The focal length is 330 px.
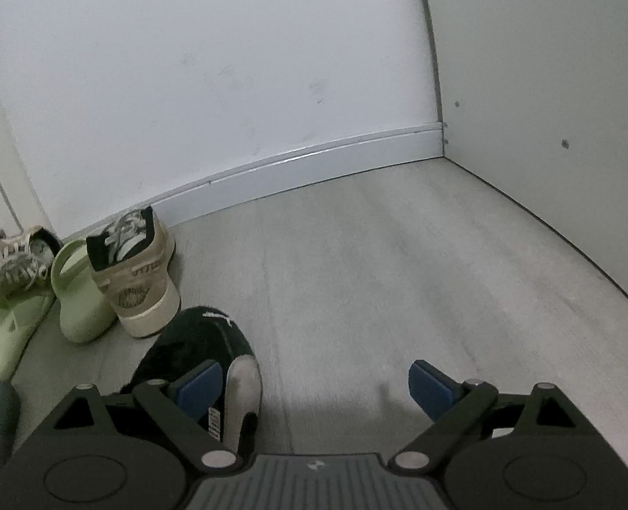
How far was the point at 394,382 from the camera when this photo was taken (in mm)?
215

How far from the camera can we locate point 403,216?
40.1 cm

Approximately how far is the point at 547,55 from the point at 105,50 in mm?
575

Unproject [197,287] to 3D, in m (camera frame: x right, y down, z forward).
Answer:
(-0.135, 0.035, 0.361)

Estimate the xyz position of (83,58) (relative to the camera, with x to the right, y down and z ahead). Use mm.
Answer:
(-350, -316, 341)

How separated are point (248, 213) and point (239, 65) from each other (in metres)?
0.232

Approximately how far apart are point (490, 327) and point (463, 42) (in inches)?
15.50

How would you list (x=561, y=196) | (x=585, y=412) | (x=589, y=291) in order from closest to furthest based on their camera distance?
(x=585, y=412) < (x=589, y=291) < (x=561, y=196)

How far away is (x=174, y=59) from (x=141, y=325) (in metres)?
0.375

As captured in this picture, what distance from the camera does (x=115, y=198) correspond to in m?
0.472

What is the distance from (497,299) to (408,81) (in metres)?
0.395

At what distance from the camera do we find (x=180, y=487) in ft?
0.139

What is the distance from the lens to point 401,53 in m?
0.447

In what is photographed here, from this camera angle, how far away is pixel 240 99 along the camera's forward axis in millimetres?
446

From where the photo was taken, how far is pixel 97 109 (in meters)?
0.393

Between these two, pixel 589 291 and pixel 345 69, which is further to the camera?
pixel 345 69

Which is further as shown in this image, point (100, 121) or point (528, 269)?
point (100, 121)

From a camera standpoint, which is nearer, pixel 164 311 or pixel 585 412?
pixel 585 412

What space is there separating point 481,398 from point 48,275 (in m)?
0.568

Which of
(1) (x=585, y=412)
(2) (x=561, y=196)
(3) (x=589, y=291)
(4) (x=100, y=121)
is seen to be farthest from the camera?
(4) (x=100, y=121)

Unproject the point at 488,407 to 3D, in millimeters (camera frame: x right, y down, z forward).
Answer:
(47, 39, 71)

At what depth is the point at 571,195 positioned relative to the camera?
27.8cm

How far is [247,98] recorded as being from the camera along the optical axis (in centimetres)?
44.8
